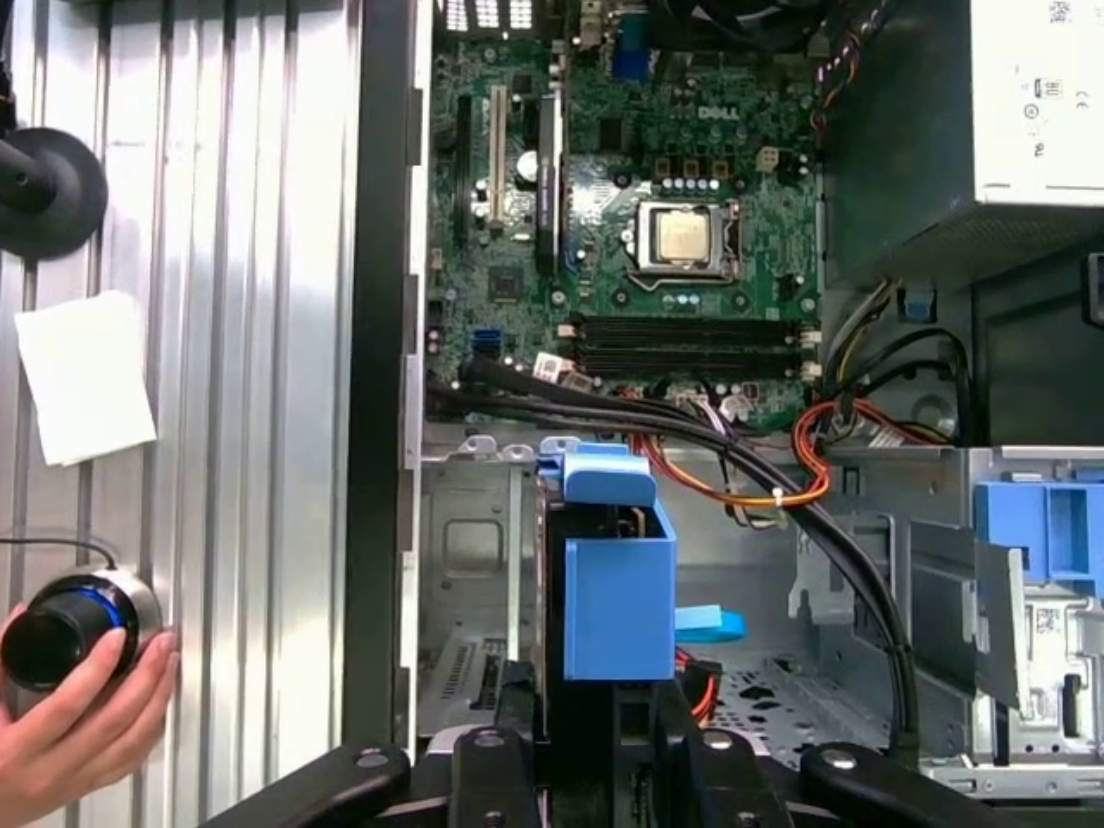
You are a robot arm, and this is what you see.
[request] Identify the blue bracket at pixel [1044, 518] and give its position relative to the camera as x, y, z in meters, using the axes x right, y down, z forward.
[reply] (0.195, 0.038, 0.268)
